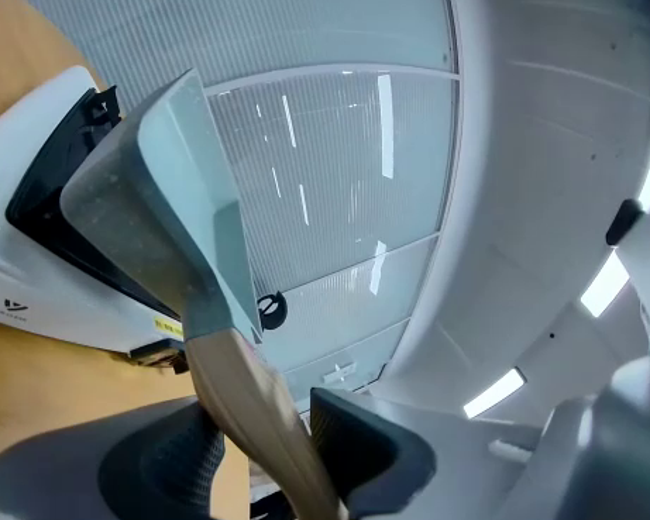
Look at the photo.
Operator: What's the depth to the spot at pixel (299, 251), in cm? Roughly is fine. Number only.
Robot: 118
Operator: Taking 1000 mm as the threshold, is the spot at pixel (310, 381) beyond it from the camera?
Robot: Yes.
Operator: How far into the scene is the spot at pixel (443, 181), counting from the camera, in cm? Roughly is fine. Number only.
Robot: 143
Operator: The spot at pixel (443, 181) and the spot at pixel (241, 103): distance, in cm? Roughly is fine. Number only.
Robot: 133
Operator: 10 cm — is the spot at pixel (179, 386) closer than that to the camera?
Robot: No.
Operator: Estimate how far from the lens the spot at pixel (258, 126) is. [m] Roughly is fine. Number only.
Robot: 0.76
